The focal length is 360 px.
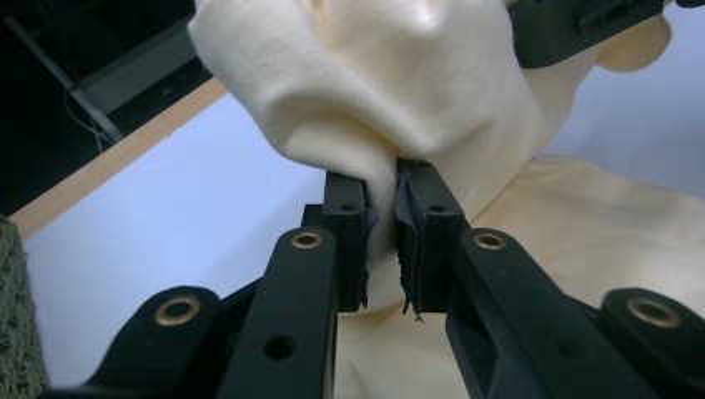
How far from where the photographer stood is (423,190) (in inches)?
3.46

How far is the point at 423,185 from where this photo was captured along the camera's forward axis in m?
0.090

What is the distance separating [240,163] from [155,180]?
0.077 meters

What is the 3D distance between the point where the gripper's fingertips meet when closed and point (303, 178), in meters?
0.149

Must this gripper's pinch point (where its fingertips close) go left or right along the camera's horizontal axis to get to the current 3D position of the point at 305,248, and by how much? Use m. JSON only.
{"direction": "left", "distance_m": 0.019}

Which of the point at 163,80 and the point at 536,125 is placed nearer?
the point at 536,125

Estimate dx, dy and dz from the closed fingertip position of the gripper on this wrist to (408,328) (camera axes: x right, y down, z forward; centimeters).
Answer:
(1.6, 5.7, 5.3)

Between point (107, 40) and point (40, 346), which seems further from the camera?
point (107, 40)

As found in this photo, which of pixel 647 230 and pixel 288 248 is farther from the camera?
pixel 647 230

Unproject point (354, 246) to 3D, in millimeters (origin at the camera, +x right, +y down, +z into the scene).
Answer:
(1, 11, 81)

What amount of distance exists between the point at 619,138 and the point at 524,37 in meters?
0.151

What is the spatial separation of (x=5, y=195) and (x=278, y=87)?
1.777 metres

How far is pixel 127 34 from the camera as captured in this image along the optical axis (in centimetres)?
142.7

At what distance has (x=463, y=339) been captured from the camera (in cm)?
7.5

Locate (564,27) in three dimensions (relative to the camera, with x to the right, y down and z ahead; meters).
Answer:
(0.058, -0.047, 0.098)

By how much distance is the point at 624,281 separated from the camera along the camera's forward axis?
146mm

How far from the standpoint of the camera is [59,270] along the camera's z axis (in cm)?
25.4

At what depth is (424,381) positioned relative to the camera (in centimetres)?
14.8

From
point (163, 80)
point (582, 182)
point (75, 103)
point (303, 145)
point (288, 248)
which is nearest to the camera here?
point (288, 248)

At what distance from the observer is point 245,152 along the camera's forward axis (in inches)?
11.44

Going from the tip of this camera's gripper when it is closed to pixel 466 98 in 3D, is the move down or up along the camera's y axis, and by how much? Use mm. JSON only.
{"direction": "up", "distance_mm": 29}

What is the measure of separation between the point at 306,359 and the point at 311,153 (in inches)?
2.20

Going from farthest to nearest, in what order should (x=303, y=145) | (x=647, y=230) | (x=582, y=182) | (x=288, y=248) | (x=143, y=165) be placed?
1. (x=143, y=165)
2. (x=582, y=182)
3. (x=647, y=230)
4. (x=303, y=145)
5. (x=288, y=248)

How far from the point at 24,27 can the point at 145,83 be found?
0.394 metres

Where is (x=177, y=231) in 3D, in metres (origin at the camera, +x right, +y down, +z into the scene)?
(-0.122, 0.022, 0.250)

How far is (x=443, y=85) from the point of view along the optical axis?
9.4cm

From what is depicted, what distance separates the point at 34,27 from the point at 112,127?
382 mm
